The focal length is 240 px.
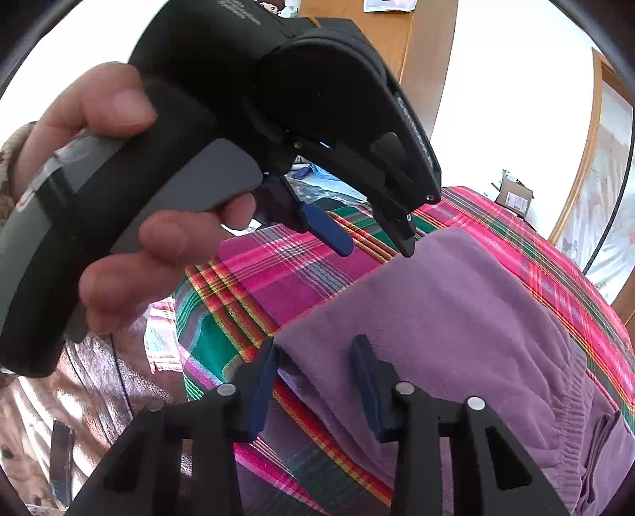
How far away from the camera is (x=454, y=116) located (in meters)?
1.05

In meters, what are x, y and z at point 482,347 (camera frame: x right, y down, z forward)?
(0.100, 0.041, 0.117)

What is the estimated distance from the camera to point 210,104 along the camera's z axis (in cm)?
5.3

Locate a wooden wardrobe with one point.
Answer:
(420, 59)

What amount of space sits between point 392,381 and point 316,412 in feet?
0.14

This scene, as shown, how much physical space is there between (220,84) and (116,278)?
0.06 m

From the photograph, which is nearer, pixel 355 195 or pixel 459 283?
pixel 459 283

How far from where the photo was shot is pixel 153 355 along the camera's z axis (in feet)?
0.79

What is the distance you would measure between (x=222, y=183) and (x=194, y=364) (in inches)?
4.94

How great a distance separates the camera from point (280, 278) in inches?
6.99

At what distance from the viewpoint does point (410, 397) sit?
0.07 meters

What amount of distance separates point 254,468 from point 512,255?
0.42 meters

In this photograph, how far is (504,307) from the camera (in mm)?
139

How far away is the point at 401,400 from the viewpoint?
7.0 cm

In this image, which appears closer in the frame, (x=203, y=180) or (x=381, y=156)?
(x=203, y=180)

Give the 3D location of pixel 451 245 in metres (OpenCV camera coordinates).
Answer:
(0.118, -0.029, 0.187)

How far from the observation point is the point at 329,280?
0.601ft

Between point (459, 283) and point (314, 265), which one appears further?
point (314, 265)
